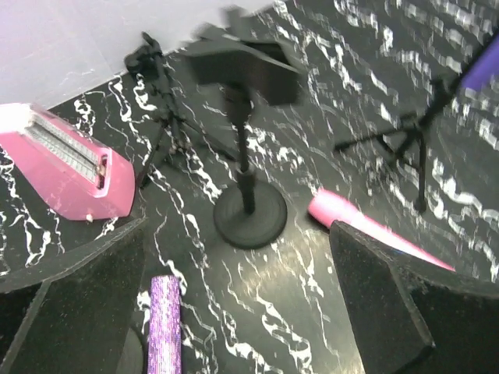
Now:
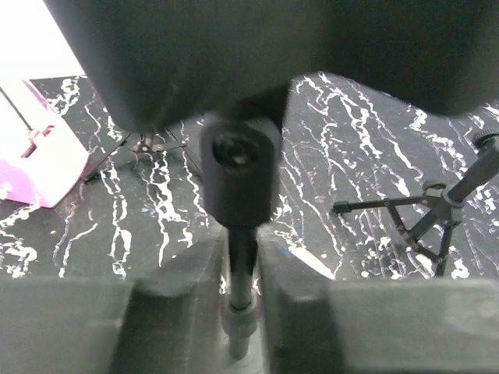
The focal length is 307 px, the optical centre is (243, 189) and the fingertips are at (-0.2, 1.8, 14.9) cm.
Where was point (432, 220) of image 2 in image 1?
[410, 140]
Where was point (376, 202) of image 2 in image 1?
[367, 135]
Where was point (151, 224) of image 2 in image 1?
[205, 204]
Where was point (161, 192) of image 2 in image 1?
[202, 177]
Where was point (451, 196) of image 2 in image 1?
[420, 125]
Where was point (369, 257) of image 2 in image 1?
[370, 180]
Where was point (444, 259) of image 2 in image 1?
[423, 169]
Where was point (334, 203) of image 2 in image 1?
[335, 144]
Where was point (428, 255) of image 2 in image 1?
[412, 166]
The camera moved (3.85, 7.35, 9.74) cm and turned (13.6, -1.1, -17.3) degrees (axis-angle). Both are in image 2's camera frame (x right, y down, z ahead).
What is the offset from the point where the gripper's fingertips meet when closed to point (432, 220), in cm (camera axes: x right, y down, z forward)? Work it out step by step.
Same point in image 1: (410, 140)
Lens distortion: small
Corrected for the turn = (410, 140) rotated by (-13.6, 1.1, 17.3) degrees = (415, 266)
Parallax in y = 266 - 220 = 46 px
Pixels from centre = 266 - 189 = 77 px
Depth = (focal length × move down - pixels from centre × move ahead) / parallax = (307 × 7.35 - 77 × 9.74) / 46 = (2256.45 - 749.98) / 46 = 1506.47 / 46 = 32.7 cm
Right of the camera ≈ 20.3 cm
Down from the camera ≈ 3.3 cm
From the fingertips = (right, down, depth) - fingertips = (20.3, 3.3, 32.7) - (-0.2, 1.8, 14.9) = (20.5, 1.5, 17.8) cm
Between the fingers? no
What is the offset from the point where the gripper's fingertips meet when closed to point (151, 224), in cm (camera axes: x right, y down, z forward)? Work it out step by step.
Same point in image 1: (205, 204)
Lens distortion: small
Corrected for the turn = (205, 204) rotated by (-13.6, 1.1, 17.3) degrees = (196, 266)
Parallax in x = 196 - 151 = 45 px
Pixels from centre = 196 - 243 = -47 px
Depth = (focal length × move right - pixels from centre × move ahead) / parallax = (307 × 3.85 - (-47) × 9.74) / 45 = (1181.95 - (-457.78)) / 45 = 1639.73 / 45 = 36.4 cm
Right of the camera = (x - centre x) × depth / focal length = (151 - 243) × 36.4 / 307 = -10.9 cm
Down from the camera = (y - centre y) × depth / focal length = (224 - 189) × 36.4 / 307 = 4.1 cm
From the fingertips = (right, down, depth) - fingertips = (-10.9, 4.1, 36.4) - (-0.2, 1.8, 14.9) = (-10.7, 2.3, 21.5) cm
Between the fingers? no
